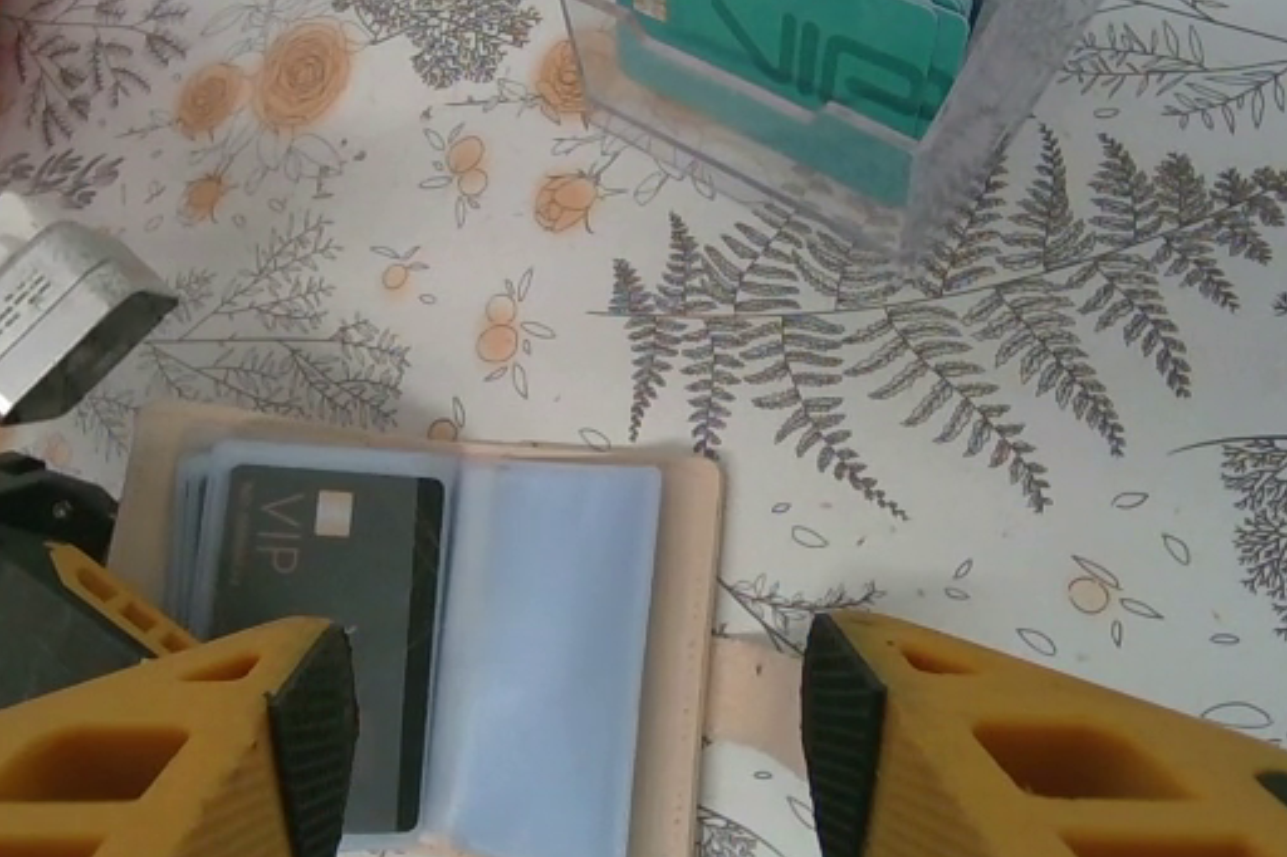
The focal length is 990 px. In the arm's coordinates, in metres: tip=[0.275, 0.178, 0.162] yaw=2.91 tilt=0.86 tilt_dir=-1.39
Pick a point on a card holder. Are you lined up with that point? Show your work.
Card holder: pixel (561, 672)
Spot straight below the gripper: (861, 635)
Offset right in the picture ≈ -0.073 m
Offset up in the picture ≈ -0.008 m
Picture right, in the arm's axes = (cos(yaw), sin(yaw)) = (cos(2.91), sin(2.91)) = (-0.973, 0.230)
Picture up, in the arm's axes = (-sin(yaw), cos(yaw)) = (-0.230, -0.973)
Move = offset right · picture right + offset up · picture up = -0.073 · (-0.973, 0.230) + (-0.008) · (-0.230, -0.973) = (0.073, -0.009) m
New position = tip + move = (0.275, 0.178) + (0.073, -0.009) = (0.348, 0.169) m
Distance to move = √(0.073² + (-0.009)²) = 0.074 m
Lined up (within 0.02 m)? 0.074 ≥ 0.02, so no
